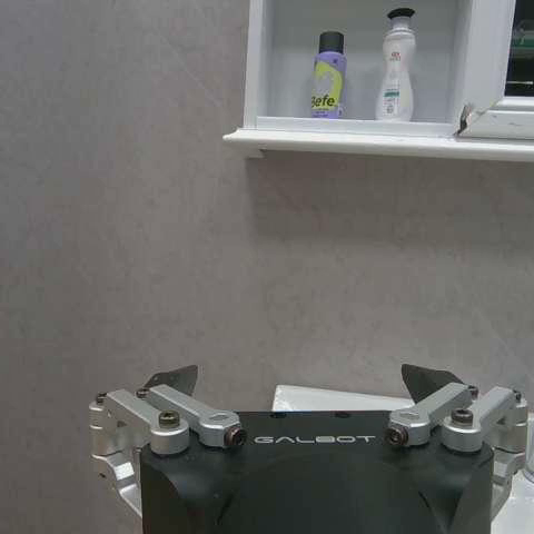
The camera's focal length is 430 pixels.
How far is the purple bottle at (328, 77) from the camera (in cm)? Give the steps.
Real size ≈ 10.9 cm
Opposite edges: (326, 117), (332, 31)
Apparent size = √((332 - 326)² + (117 - 31)²) = 86 px
Depth = focal length · real size / apparent size = 430 · 10.9 / 86 = 54.5 cm
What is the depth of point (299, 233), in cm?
66.4
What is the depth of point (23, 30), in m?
0.68
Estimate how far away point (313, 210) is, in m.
0.66
